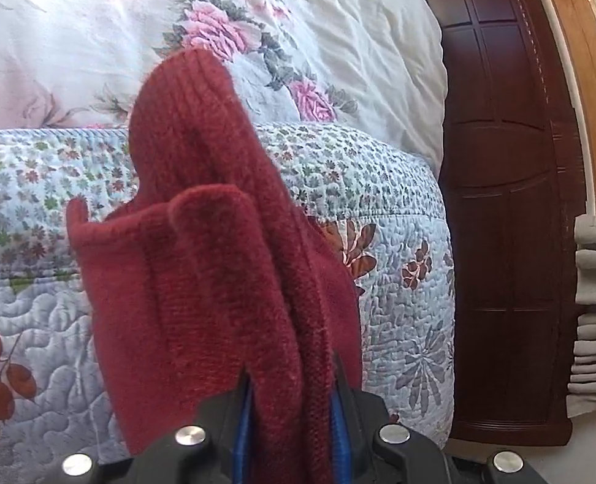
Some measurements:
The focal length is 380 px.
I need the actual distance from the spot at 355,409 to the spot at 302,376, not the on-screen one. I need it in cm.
1.6 centimetres
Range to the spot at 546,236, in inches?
34.9 inches
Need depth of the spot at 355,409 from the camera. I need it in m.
0.086 metres
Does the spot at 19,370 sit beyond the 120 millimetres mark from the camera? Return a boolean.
True
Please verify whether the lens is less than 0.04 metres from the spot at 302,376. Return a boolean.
False
